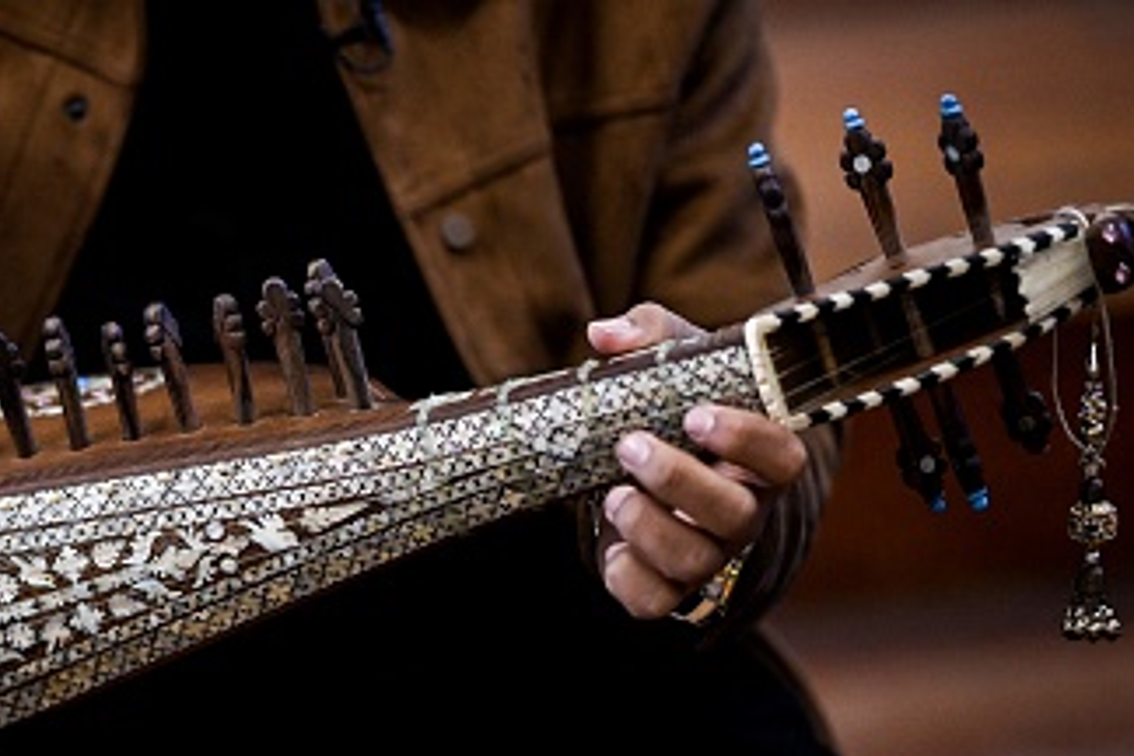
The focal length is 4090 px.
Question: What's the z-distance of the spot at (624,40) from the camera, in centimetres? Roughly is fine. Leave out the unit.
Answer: 189

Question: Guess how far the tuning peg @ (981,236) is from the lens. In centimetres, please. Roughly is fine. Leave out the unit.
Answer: 157

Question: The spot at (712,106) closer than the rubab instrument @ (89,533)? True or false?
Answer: false

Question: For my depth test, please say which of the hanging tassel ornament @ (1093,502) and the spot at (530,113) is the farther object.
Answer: spot at (530,113)

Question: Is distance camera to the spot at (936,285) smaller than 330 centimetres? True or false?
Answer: true

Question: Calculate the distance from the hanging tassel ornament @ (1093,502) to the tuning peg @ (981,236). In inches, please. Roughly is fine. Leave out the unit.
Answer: 4

